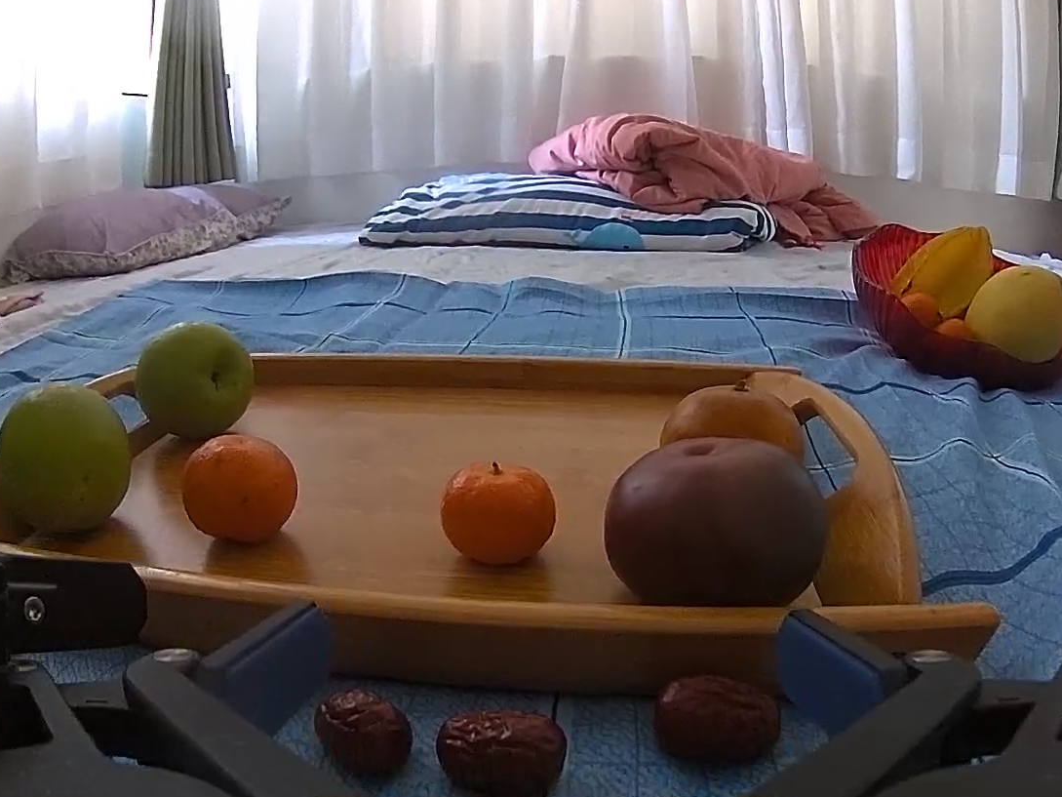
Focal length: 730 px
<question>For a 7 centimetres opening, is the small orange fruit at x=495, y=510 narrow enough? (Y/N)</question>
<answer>Y</answer>
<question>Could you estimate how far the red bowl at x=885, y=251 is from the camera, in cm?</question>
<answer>58.1 centimetres</answer>
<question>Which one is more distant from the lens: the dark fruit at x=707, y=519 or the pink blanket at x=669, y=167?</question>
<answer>the pink blanket</answer>
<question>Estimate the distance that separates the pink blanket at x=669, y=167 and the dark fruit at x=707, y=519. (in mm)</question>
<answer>1080 millimetres</answer>
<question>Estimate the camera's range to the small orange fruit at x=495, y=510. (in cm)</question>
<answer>22.4 centimetres</answer>
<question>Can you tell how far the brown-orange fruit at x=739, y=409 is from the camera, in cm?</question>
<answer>25.1 centimetres</answer>
